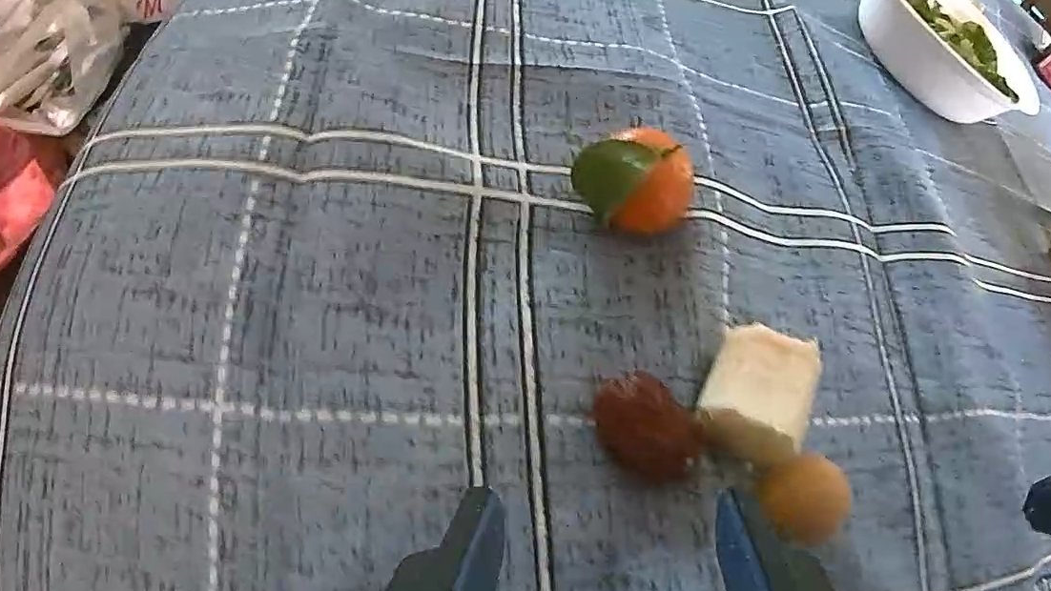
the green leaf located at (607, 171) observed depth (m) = 0.163
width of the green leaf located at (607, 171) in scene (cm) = 2.3
